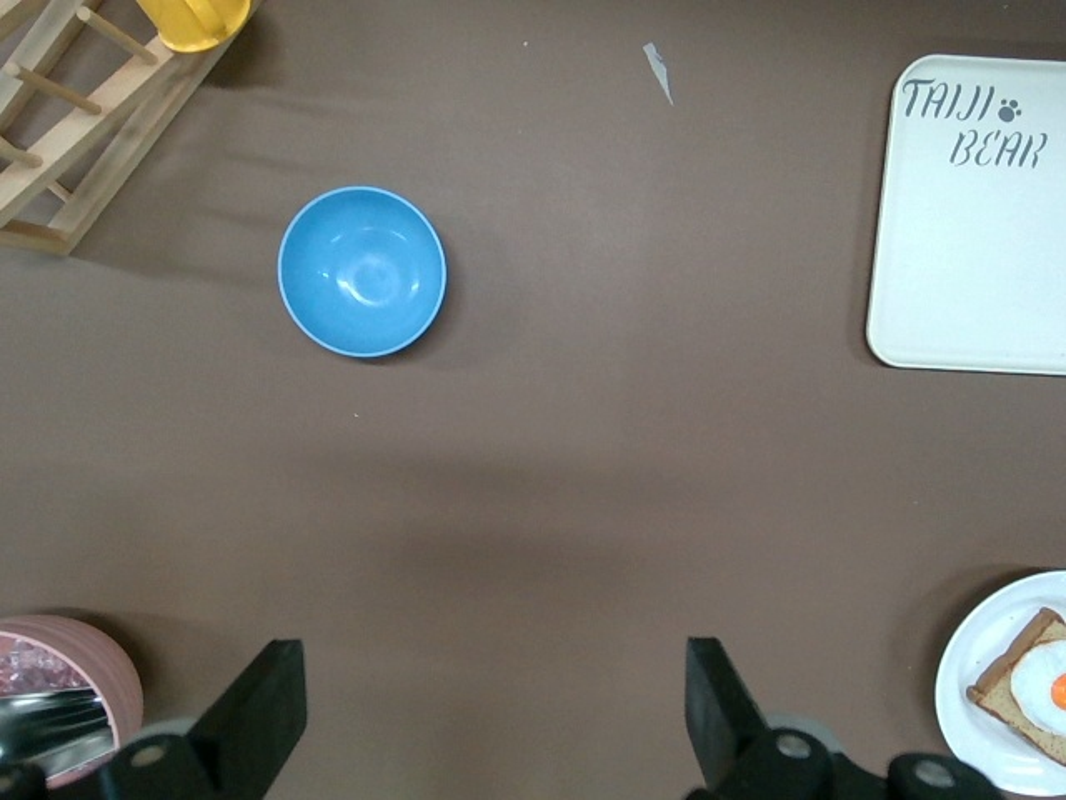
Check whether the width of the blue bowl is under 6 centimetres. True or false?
False
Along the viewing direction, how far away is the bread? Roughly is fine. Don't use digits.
Fifty-eight centimetres
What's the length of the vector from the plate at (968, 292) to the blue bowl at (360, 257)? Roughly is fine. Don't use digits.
Fifty-three centimetres
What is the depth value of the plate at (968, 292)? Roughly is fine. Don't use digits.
Fifty-seven centimetres
